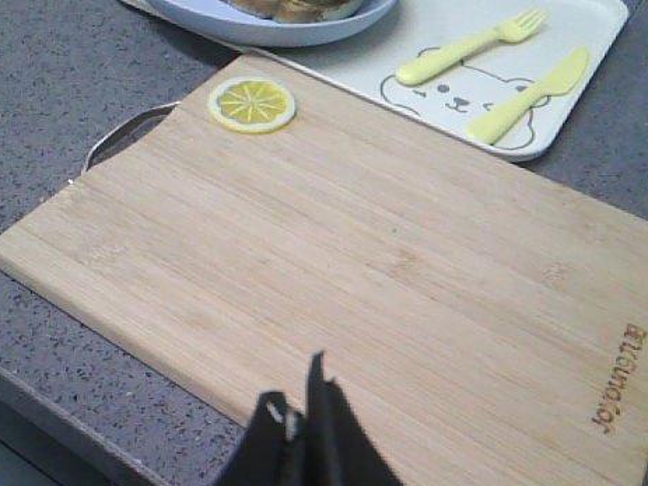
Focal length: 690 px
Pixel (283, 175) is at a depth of 416mm.
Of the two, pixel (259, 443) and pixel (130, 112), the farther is pixel (130, 112).
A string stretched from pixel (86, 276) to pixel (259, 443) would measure 282mm.
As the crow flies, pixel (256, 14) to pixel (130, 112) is 132mm.
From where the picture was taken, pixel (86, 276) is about 351mm away.
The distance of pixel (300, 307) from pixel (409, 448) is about 89mm.
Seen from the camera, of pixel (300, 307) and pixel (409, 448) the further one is pixel (300, 307).
